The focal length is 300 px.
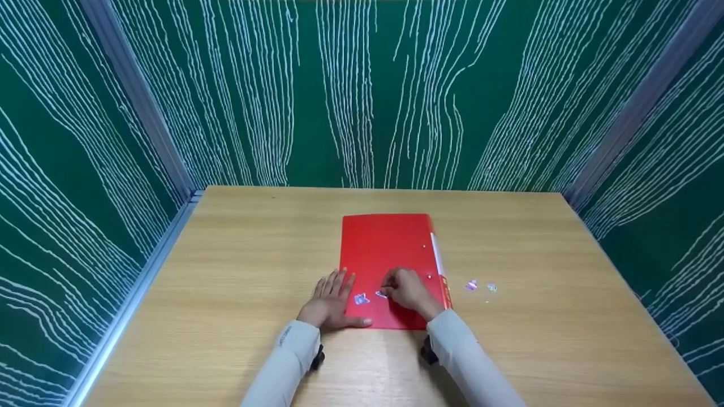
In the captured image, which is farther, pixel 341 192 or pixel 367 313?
pixel 341 192

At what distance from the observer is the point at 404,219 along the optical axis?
2.665 feet

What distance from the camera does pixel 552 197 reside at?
2.994 feet

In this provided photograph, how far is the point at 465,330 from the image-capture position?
48.7cm

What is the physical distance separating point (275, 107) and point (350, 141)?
212mm

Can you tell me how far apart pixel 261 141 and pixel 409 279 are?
53.6cm

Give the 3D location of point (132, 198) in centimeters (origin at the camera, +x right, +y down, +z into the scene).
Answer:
(-52.8, -1.8, 73.1)

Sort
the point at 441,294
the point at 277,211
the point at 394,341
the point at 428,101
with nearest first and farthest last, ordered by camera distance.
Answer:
1. the point at 394,341
2. the point at 441,294
3. the point at 428,101
4. the point at 277,211

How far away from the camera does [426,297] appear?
0.566m

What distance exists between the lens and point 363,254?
2.439 feet

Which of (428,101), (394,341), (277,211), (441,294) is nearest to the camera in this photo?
(394,341)

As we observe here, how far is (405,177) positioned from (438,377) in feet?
1.761

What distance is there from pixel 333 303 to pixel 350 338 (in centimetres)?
8.0

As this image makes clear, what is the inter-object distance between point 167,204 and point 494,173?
0.976 metres

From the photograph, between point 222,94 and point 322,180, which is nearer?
point 222,94

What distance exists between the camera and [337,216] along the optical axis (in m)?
0.844

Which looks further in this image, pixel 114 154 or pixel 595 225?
pixel 595 225

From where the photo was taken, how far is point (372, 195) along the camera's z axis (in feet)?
2.999

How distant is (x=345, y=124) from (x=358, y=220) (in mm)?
260

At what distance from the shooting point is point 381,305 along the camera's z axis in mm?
649

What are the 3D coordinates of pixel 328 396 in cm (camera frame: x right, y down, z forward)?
(-3.4, 33.4, 52.5)

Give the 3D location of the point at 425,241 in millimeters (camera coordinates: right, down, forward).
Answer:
(197, 89, 754)

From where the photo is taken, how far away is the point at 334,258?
2.437ft
